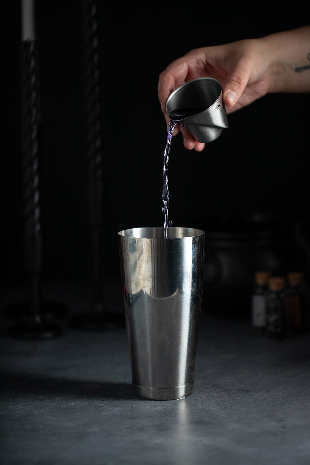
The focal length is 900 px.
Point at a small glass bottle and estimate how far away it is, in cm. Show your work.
Pixel: (276, 309)
Endpoints: (275, 276), (277, 339)
Size in pixels = sqrt((277 - 275)^2 + (339 - 276)^2) = 63 px
Real size: about 8.2 cm
Depth = focal length * real size / size in pixels = 900 * 8.2 / 63 = 117.1 cm
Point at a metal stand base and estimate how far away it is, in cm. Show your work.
Pixel: (44, 307)
Endpoints: (4, 310), (66, 309)
Size in pixels = sqrt((66 - 4)^2 + (310 - 309)^2) = 62 px
Real size: about 9.2 cm
Depth = focal length * real size / size in pixels = 900 * 9.2 / 62 = 133.5 cm
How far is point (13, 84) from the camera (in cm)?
150.4
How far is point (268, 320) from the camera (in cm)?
119.9
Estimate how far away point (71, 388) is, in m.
1.034
